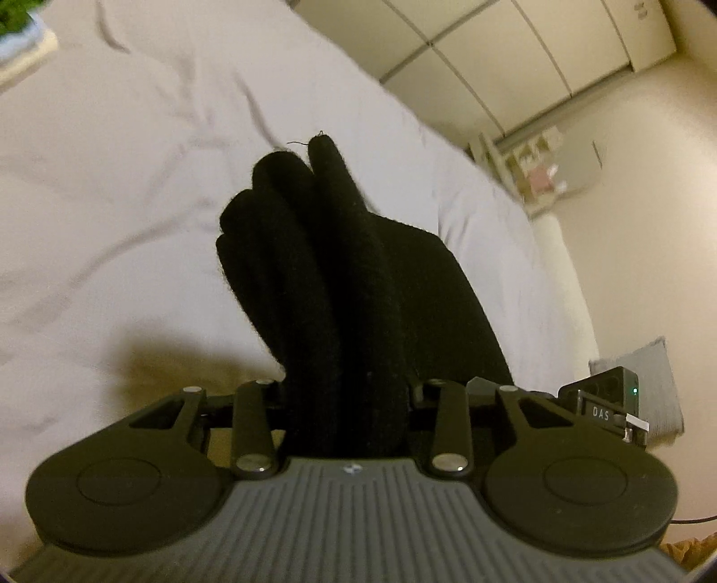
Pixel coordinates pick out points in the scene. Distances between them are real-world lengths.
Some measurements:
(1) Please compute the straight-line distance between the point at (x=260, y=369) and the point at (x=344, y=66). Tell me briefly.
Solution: roughly 93.8 centimeters
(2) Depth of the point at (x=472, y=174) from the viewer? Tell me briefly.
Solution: Close to 112.3 centimeters.
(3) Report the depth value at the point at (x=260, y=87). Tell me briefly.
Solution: Roughly 51.9 centimeters from the viewpoint.
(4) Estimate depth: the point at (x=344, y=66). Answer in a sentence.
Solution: Its depth is about 87.1 centimeters.
